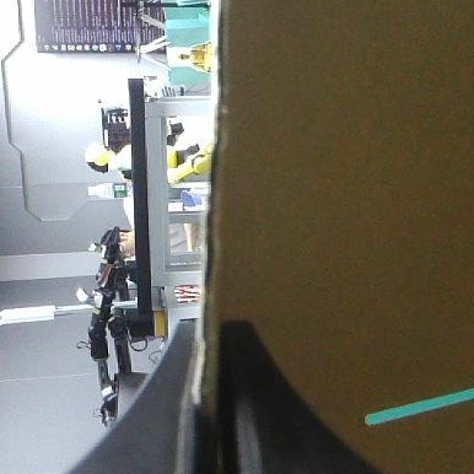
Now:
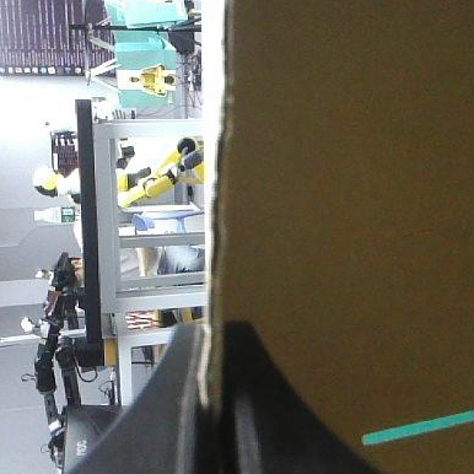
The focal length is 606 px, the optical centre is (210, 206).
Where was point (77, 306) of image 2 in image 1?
[128, 279]
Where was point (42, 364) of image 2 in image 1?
[95, 332]
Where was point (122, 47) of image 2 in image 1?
[172, 24]
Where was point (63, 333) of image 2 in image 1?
[115, 304]
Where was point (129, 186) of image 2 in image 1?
[178, 162]
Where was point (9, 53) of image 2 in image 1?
[62, 31]
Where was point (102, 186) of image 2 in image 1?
[153, 163]
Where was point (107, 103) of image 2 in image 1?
[157, 81]
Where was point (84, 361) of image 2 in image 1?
[135, 331]
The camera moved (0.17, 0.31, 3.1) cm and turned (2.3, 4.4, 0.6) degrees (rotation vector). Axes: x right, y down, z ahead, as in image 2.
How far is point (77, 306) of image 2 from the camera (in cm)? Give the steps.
In image 1: (128, 279)
Lens distortion: small
Corrected for the turn = (128, 279) rotated by (-2.3, -4.4, -0.6) degrees = (80, 306)
Parallax in x = 80 - 77 = 3 px, too small to triangulate
Depth: about 204.2 cm
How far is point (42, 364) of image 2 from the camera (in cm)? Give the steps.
In image 1: (95, 332)
Lens distortion: small
Corrected for the turn = (95, 332) rotated by (-2.3, -4.4, -0.6) degrees = (46, 362)
Parallax in x = 46 - 42 = 4 px, too small to triangulate
Depth: about 181.2 cm
